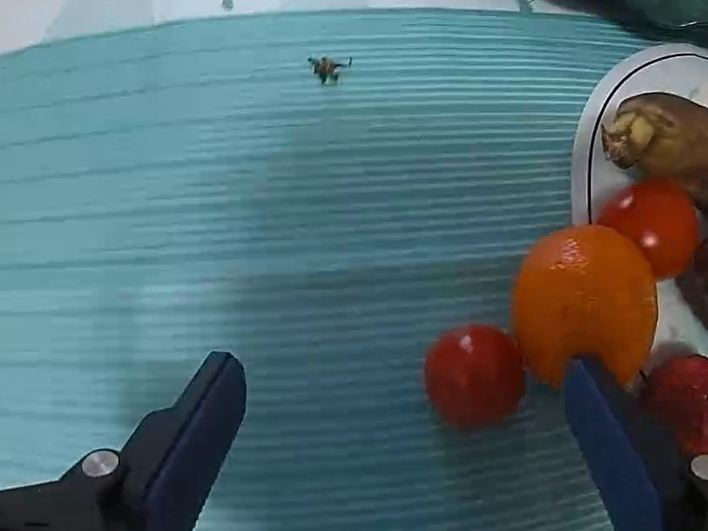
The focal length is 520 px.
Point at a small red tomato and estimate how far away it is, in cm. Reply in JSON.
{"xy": [474, 364], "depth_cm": 12.6}
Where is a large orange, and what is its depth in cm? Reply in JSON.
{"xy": [586, 296], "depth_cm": 11.9}
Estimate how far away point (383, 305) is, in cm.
15.3
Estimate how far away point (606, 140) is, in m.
0.14
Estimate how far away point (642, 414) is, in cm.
8.8
